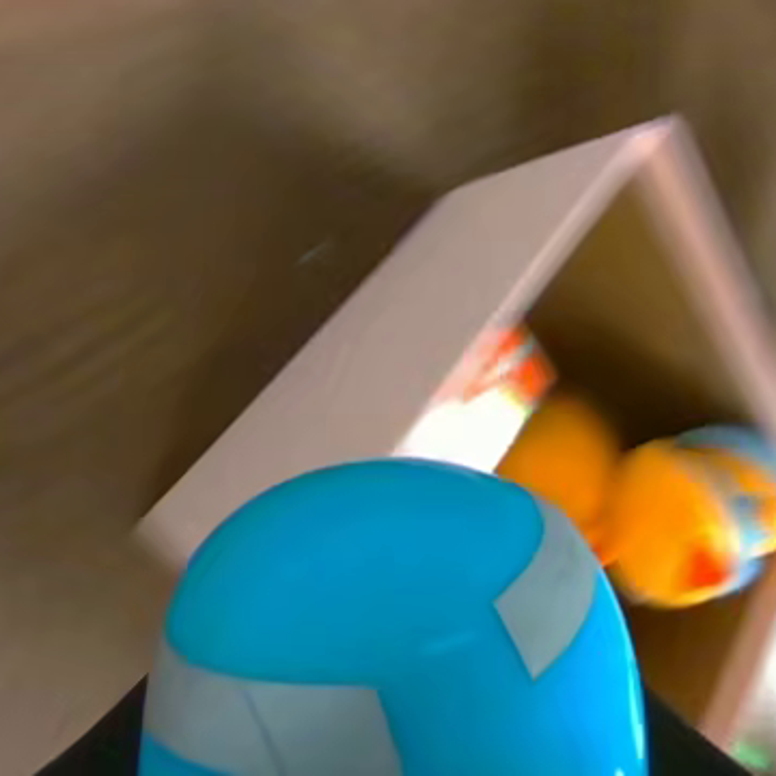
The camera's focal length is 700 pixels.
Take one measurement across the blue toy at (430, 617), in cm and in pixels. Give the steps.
Actual span ~ 4.6 cm
Endpoints: (167, 617), (621, 617)
Apparent span = 621 - 167 = 454 px
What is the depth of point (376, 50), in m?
0.289
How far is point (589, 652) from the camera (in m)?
0.066
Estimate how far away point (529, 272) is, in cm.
19.9
